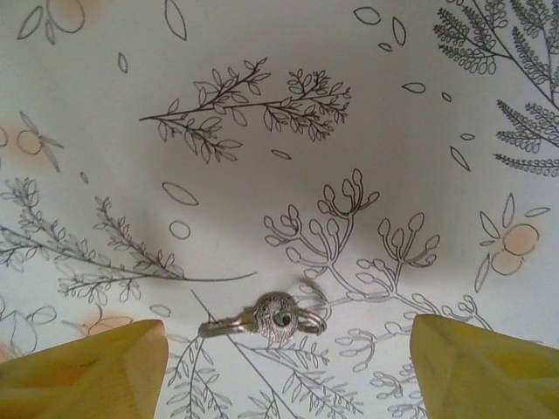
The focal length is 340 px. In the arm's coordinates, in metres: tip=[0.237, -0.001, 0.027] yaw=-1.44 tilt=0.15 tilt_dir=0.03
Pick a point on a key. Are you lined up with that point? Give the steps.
Key: pixel (258, 319)
Going straight down, the gripper lands at: (287, 300)
Offset right in the picture ≈ -0.010 m
Offset up in the picture ≈ -0.008 m
Picture right, in the arm's axes = (cos(yaw), sin(yaw)) = (cos(-1.44), sin(-1.44)) = (0.130, -0.991)
Picture up, in the arm's axes = (-sin(yaw), cos(yaw)) = (0.991, 0.130)
Move = offset right × picture right + offset up × picture up = -0.010 × (0.130, -0.991) + (-0.008) × (0.991, 0.130) = (-0.009, 0.009) m
New position = tip + move = (0.237, -0.001) + (-0.009, 0.009) = (0.228, 0.008) m
Distance to move = √((-0.009)² + 0.009²) = 0.013 m
Lined up (within 0.02 m)? 0.013 < 0.02, so yes
